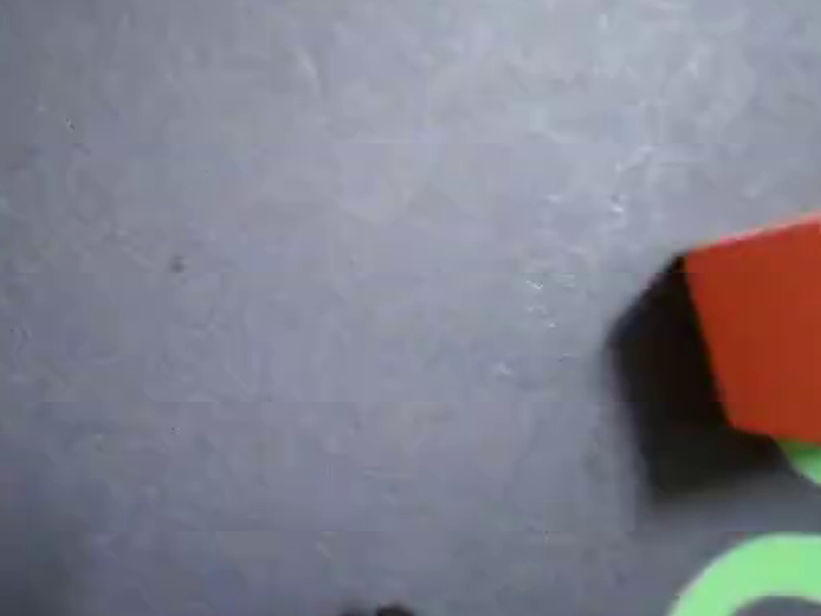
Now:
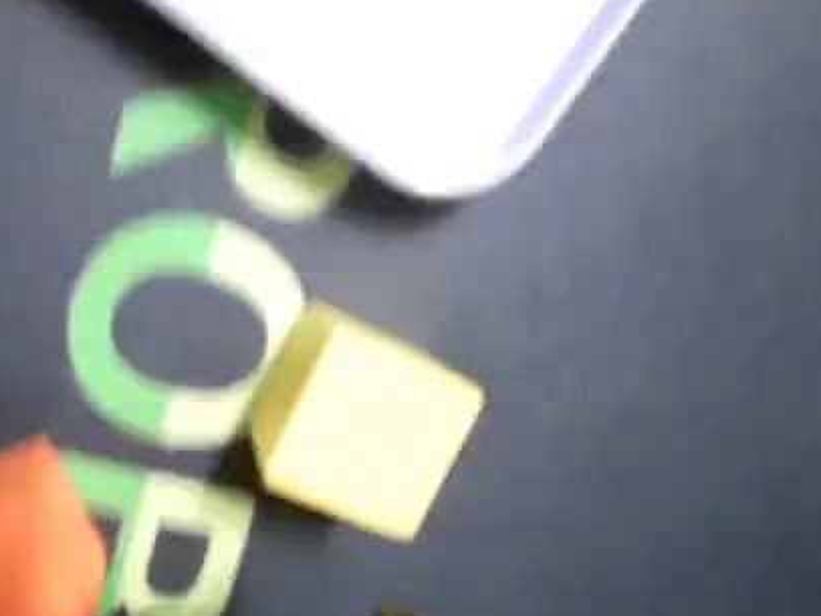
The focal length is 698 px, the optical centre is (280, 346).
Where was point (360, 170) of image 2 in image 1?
out of view
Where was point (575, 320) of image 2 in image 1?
out of view
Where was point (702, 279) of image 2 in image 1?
out of view
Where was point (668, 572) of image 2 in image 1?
out of view
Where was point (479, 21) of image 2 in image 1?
out of view
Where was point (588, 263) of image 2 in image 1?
out of view
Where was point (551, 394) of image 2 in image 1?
out of view
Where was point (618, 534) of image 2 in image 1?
out of view
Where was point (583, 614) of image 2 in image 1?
out of view
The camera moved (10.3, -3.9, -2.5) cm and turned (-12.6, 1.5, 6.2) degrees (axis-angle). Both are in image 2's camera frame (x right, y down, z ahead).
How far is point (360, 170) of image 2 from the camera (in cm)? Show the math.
Same point in image 1: out of view, so can't triangulate
Estimated depth: about 12.3 cm
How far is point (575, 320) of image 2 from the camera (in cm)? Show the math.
Same point in image 1: out of view, so can't triangulate
Estimated depth: about 13.4 cm
